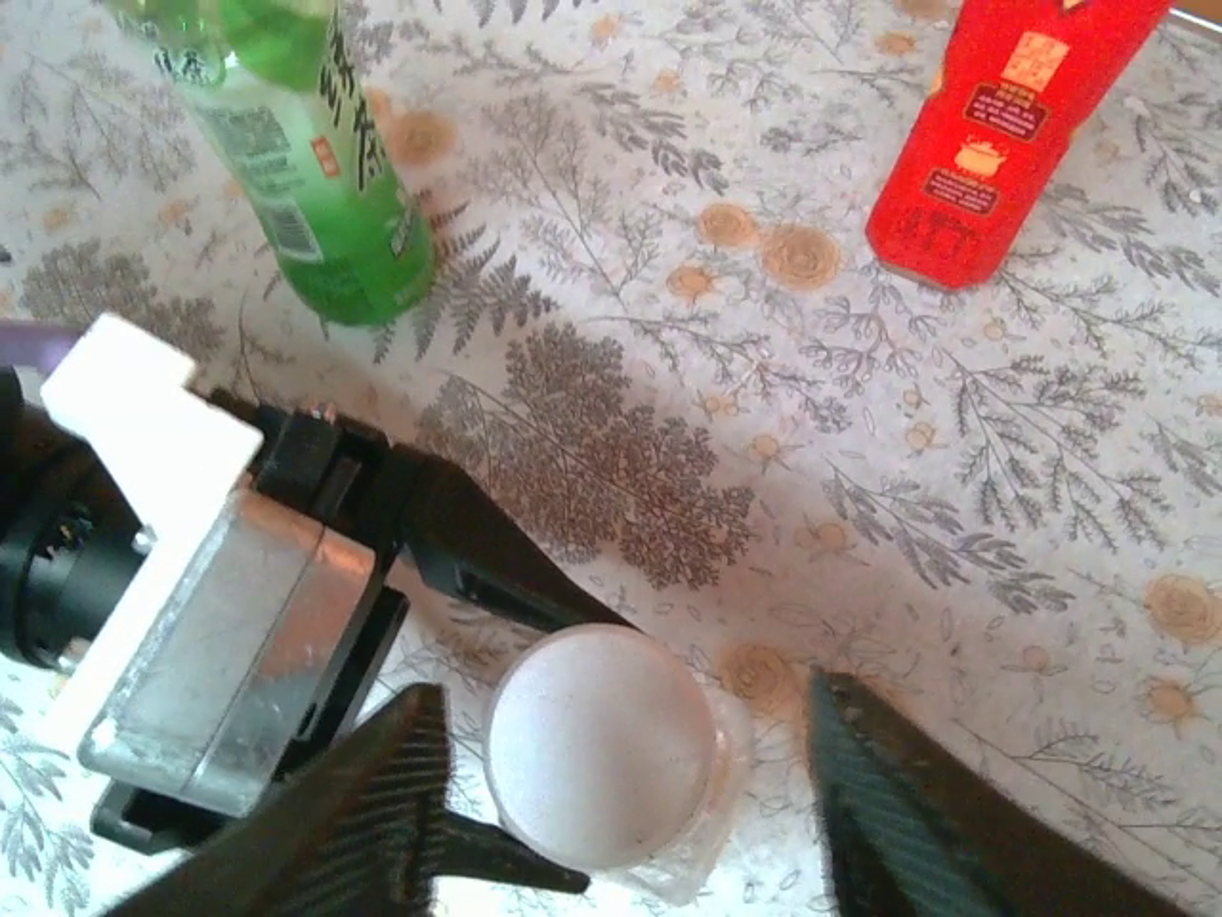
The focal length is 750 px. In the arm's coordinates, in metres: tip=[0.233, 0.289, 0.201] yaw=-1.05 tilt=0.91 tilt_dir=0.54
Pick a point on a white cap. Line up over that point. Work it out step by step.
White cap: at (596, 746)
Spot straight below the gripper: (632, 735)
Gap right in the picture ≈ -0.005 m
Gap up in the picture ≈ -0.001 m
Picture right, in the arm's axes = (cos(yaw), sin(yaw)) = (cos(-1.05), sin(-1.05)) = (0.498, -0.867)
Picture up, in the arm's axes = (-sin(yaw), cos(yaw)) = (0.867, 0.498)
Move = gap right × picture right + gap up × picture up = -0.005 × (0.498, -0.867) + (-0.001) × (0.867, 0.498) = (-0.003, 0.004) m
New position = tip + move = (0.233, 0.289) + (-0.003, 0.004) = (0.230, 0.293) m
Distance to move = √((-0.003)² + 0.004²) = 0.005 m
Lined up before the move (within 0.02 m)? 0.005 < 0.02, so yes
